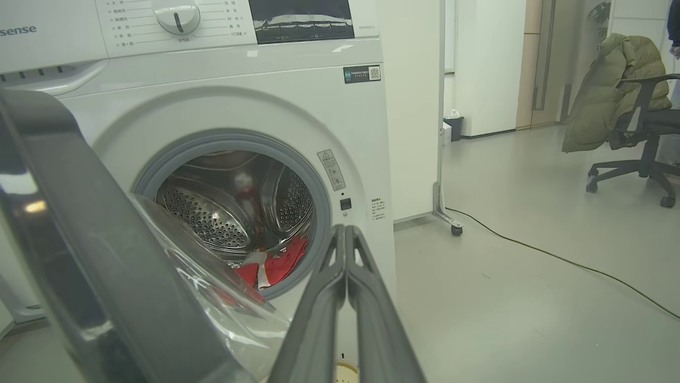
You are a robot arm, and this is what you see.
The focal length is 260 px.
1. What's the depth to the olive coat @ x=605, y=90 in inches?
Around 52.1 inches
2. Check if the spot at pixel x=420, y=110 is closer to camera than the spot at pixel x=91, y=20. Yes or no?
No
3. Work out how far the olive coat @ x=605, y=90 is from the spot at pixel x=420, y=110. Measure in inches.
Around 44.6 inches
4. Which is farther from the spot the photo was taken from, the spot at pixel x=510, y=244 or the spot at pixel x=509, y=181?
The spot at pixel x=509, y=181
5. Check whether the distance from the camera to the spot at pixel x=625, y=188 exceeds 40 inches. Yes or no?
Yes
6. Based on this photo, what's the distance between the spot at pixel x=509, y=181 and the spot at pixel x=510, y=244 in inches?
Around 30.7 inches
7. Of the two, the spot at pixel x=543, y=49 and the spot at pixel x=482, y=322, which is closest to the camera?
The spot at pixel x=482, y=322
